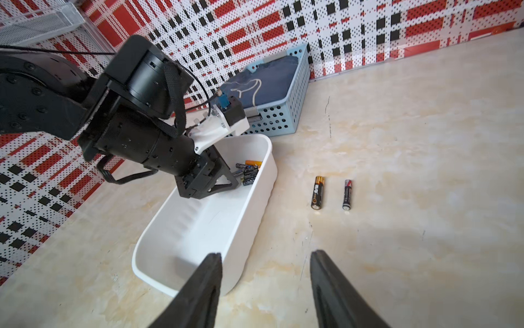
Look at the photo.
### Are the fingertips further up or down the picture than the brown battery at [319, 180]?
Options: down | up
down

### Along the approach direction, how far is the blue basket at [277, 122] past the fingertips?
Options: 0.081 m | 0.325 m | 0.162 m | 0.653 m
0.325 m

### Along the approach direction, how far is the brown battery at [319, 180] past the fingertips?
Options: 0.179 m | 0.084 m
0.179 m

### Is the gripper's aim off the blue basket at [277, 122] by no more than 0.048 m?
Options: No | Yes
Yes

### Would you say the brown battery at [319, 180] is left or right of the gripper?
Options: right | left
right

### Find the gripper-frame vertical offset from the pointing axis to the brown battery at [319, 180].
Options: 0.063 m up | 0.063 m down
0.063 m down

